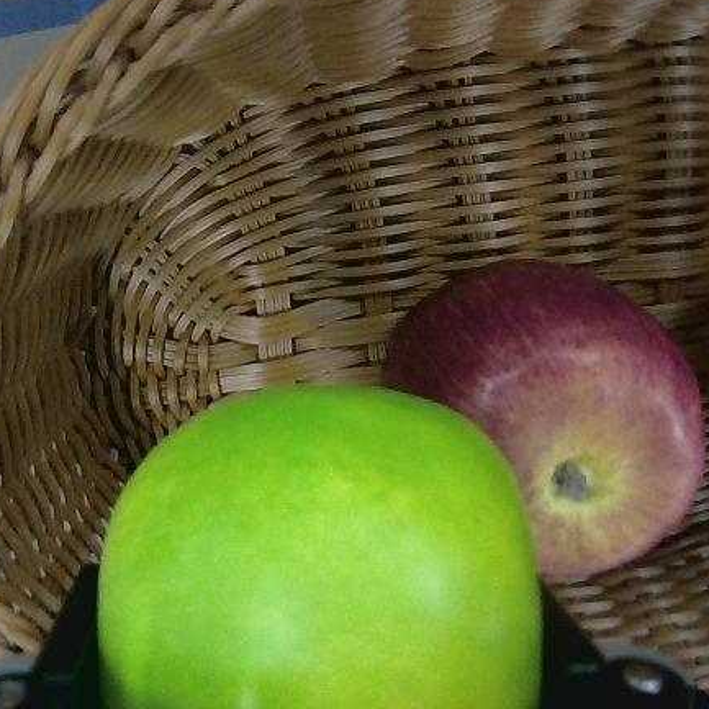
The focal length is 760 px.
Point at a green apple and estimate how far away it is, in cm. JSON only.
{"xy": [318, 546], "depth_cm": 11.9}
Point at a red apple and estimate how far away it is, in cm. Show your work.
Location: (577, 382)
Edge pixels: (458, 276), (670, 532)
Size in pixels = sqrt((670 - 458)^2 + (532 - 276)^2) = 332 px
Real size ≈ 8.2 cm
Depth = focal length * real size / size in pixels = 760 * 8.2 / 332 = 18.8 cm
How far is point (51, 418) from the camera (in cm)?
21.7
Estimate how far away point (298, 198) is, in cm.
22.1
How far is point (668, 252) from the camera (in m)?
0.237
